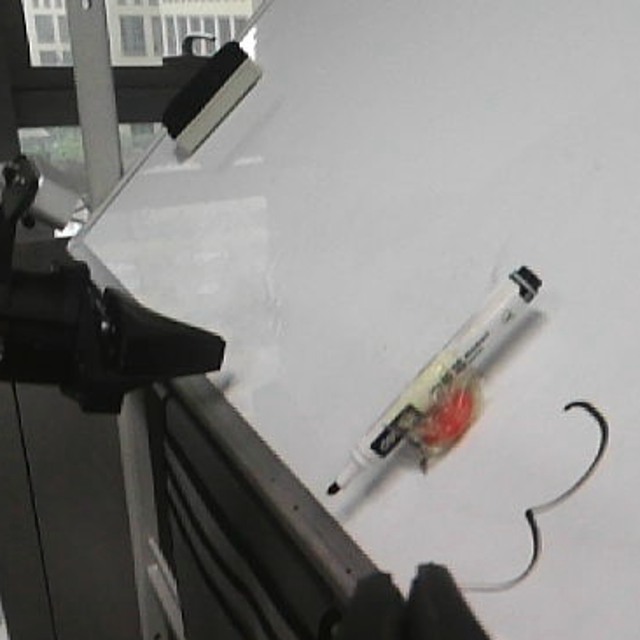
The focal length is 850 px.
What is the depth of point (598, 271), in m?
0.388
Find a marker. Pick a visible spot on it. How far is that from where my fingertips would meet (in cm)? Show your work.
Where the fingertips would meet: pixel (412, 634), depth ~ 11.7 cm
Marker: pixel (514, 292), depth ~ 38.2 cm
Forward = object depth - fingertip depth = 38.2 - 11.7 = 26.5 cm
Right of the fingertips ~ 4.7 cm
Down from the fingertips ~ -8.0 cm
Total distance = sqrt(forward**2 + right**2 + down**2) = sqrt(26.5**2 + 4.7**2 + (-8.0)**2) = 28.1 cm
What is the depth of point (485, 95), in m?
0.536
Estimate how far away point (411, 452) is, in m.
0.399
